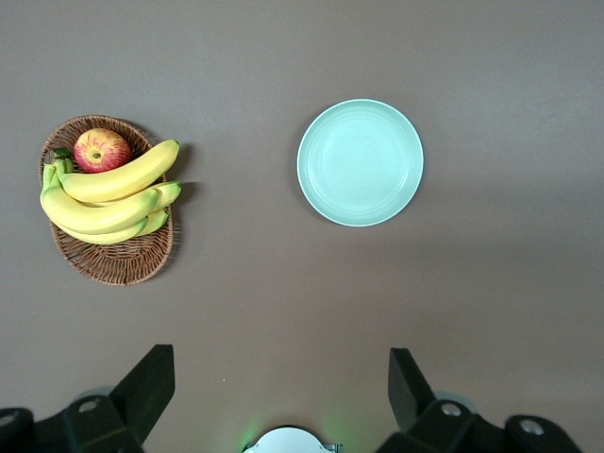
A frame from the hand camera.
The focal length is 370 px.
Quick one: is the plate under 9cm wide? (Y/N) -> N
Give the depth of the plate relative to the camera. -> 59.6cm
